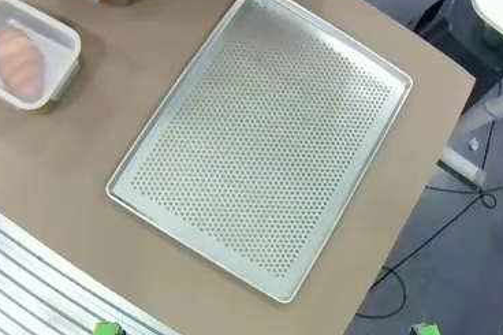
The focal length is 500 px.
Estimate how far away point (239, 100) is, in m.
0.72
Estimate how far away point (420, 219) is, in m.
1.69
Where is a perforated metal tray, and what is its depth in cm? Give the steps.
Pixel: (248, 163)
Opposite edges: (176, 84), (352, 194)
Size in the image = √((352 - 176)² + (194 - 84)²) = 208 px
Physical size ≈ 30.8 cm
Distance from the camera = focal length · physical size / size in the image = 500 · 30.8 / 208 = 74.0 cm
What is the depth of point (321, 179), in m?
0.72
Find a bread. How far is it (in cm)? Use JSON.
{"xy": [17, 54], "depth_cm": 67.2}
